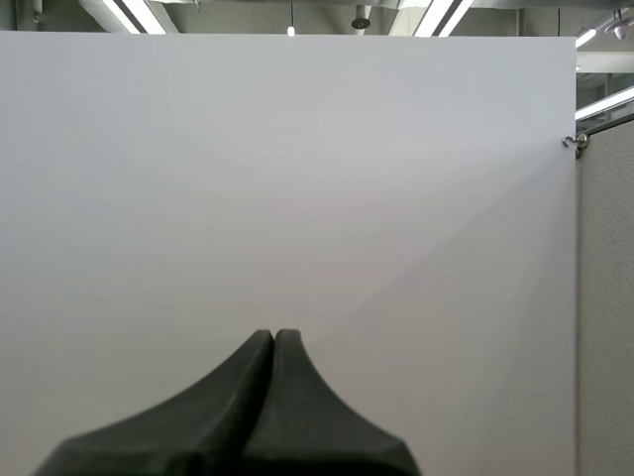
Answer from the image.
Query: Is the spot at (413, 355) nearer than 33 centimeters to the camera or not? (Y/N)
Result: N
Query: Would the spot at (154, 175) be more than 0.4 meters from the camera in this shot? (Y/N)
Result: Y
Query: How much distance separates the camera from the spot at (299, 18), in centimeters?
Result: 284.7 centimeters
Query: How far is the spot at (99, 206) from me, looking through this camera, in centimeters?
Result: 55.2 centimeters
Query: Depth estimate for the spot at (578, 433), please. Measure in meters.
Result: 0.579 meters
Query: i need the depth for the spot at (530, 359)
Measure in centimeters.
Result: 57.4 centimeters
